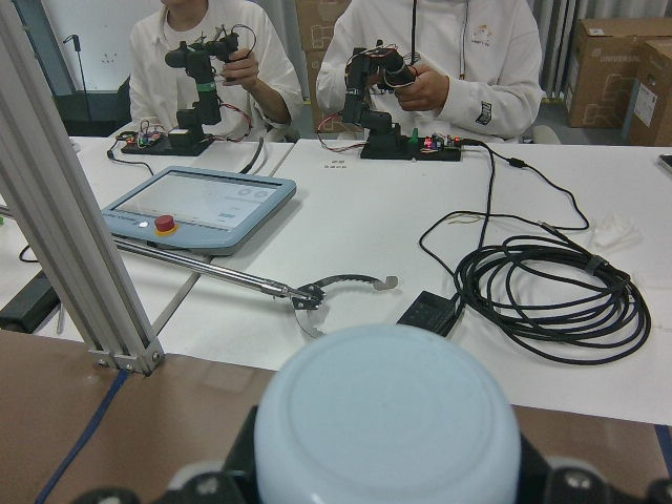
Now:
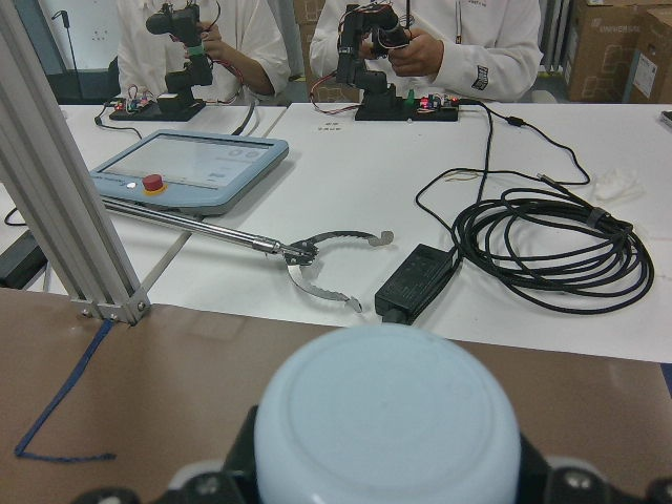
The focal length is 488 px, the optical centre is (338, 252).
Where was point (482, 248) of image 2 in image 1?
[484, 295]
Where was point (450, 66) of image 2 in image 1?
[455, 101]
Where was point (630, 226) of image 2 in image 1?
[627, 276]
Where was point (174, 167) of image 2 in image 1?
[185, 206]
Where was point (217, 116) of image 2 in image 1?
[227, 152]
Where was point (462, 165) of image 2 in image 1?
[465, 207]
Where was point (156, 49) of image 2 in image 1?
[168, 81]
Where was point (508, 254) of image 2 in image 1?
[509, 302]
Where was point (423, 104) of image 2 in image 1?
[427, 144]
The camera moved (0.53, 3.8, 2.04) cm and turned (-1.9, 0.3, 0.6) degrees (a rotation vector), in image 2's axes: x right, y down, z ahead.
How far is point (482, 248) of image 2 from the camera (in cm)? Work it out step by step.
In image 1: (484, 295)
Lens distortion: small
Without the rotation = (484, 295) rotated by (1.9, -0.3, -0.6) degrees = (481, 277)
Parallax in y = 277 - 248 = 29 px
Pixels from centre = 277 - 252 = 25 px
Depth = (focal length × move down - pixels from centre × move ahead) / parallax = (488 × 3.8 - 25 × 2.04) / 29 = (1854.4 - 51) / 29 = 1803.4 / 29 = 62.2 cm
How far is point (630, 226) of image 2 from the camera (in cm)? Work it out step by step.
In image 1: (627, 276)
Lens distortion: small
Without the rotation = (627, 276) rotated by (1.9, -0.3, -0.6) degrees = (623, 257)
Parallax in y = 257 - 226 = 31 px
Pixels from centre = 257 - 252 = 5 px
Depth = (focal length × move down - pixels from centre × move ahead) / parallax = (488 × 3.8 - 5 × 2.04) / 31 = (1854.4 - 10.2) / 31 = 1844.2 / 31 = 59.5 cm
